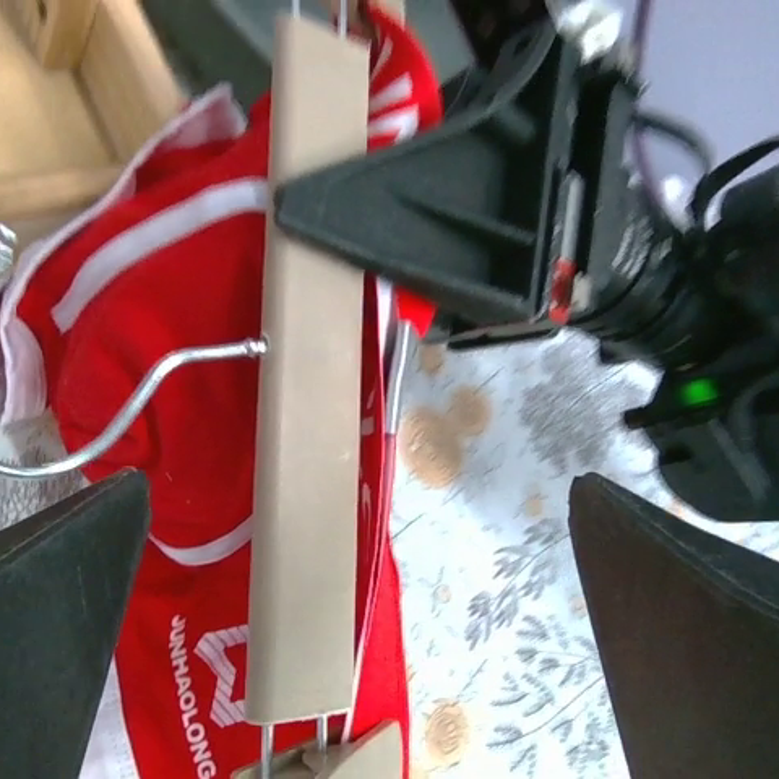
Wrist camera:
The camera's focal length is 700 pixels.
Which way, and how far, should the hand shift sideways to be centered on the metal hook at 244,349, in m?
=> left by 0.030m
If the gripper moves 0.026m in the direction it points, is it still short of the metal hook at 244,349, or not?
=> yes
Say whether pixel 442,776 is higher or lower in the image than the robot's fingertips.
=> lower
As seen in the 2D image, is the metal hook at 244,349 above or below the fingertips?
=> above
